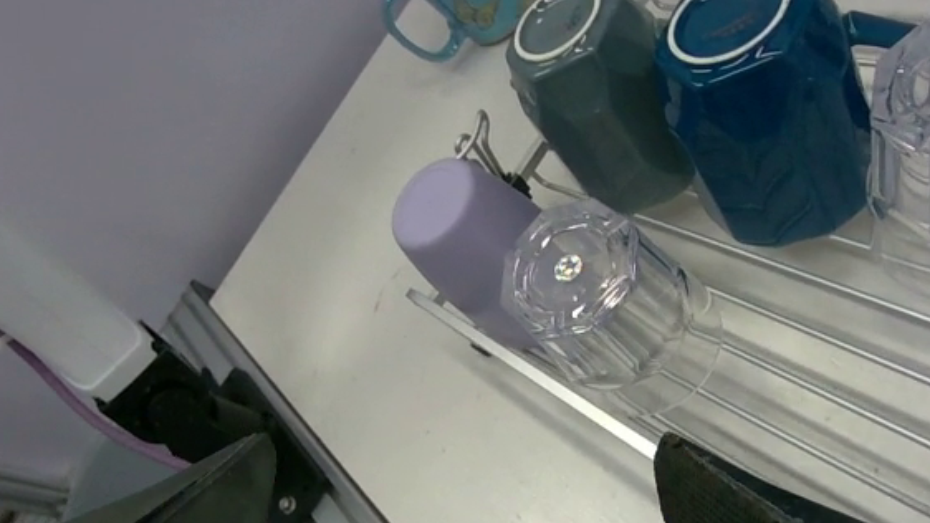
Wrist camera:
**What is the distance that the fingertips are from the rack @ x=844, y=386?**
257 millimeters.

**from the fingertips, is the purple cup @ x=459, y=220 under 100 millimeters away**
No.

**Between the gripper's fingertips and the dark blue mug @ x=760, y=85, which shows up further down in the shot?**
The gripper's fingertips.

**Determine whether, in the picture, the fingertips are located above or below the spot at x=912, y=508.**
Above.

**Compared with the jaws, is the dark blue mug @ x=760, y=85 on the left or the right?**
Right.

